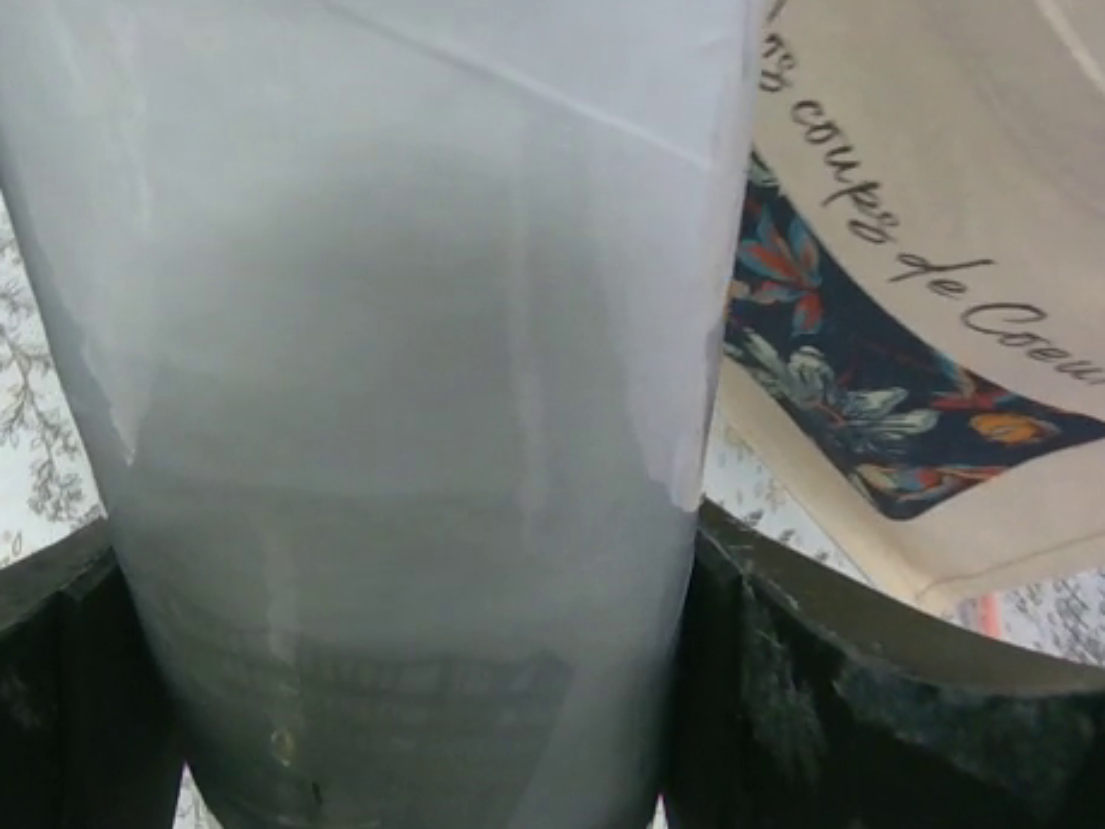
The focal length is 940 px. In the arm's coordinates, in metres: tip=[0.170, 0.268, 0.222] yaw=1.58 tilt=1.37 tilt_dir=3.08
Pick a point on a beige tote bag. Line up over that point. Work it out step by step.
Beige tote bag: pixel (957, 327)
Going straight down, the gripper lands at: (220, 685)
Offset right in the image ≈ 0.192 m
Offset up in the image ≈ 0.090 m
Image right, in the arm's axes = (cos(yaw), sin(yaw)) = (cos(1.58), sin(1.58)) = (-0.009, 1.000)
Image up, in the arm's axes = (-sin(yaw), cos(yaw)) = (-1.000, -0.009)
Move = offset right × image right + offset up × image up = 0.192 × (-0.009, 1.000) + 0.090 × (-1.000, -0.009) = (-0.092, 0.191) m
New position = tip + move = (0.170, 0.268) + (-0.092, 0.191) = (0.078, 0.459) m
Distance to move = √((-0.092)² + 0.191²) = 0.212 m
Lined up before moving (within 0.02 m)? 0.212 ≥ 0.02, so no
